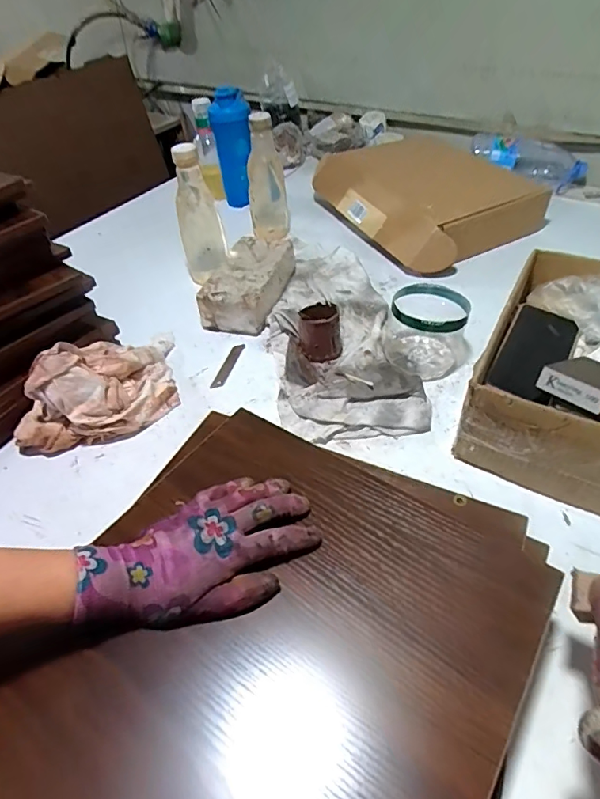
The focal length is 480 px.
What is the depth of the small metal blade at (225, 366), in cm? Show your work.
Endpoints: (240, 344), (214, 389)
Actual size ≈ 7.9 cm
Size in the image = √((240 − 214)² + (389 − 344)²) = 52 px
Distance = focal length × actual size / size in the image = 480 × 7.9 / 52 = 72.9 cm
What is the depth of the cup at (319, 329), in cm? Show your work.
Endpoints: (319, 302), (319, 363)
Actual size ≈ 9.0 cm
Size in the image = 363 − 302 = 61 px
Distance = focal length × actual size / size in the image = 480 × 9.0 / 61 = 70.8 cm
